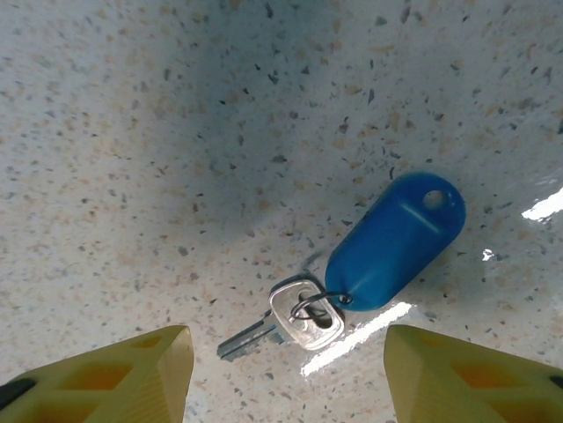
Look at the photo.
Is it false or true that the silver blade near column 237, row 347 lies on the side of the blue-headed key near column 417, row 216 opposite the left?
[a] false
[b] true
a
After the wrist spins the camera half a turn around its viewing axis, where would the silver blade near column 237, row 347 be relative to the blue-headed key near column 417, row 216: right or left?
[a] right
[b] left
a
